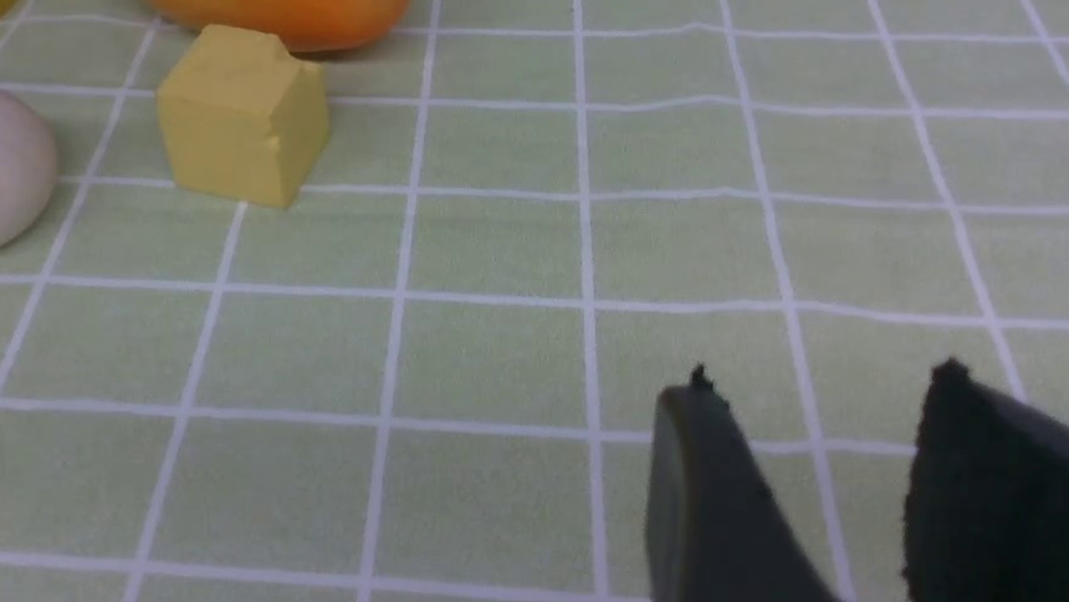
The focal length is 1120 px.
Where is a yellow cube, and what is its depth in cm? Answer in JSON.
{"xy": [244, 100], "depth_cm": 30.0}
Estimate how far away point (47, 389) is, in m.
0.279
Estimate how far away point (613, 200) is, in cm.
31.3
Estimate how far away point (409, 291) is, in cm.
29.4
